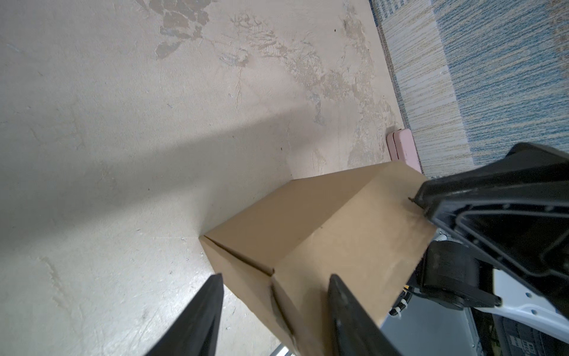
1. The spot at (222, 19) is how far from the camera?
About 274mm
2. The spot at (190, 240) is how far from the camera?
About 219mm
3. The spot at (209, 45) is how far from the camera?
About 259mm
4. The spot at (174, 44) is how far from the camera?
About 235mm
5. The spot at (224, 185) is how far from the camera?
About 247mm
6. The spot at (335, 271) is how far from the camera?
About 104mm
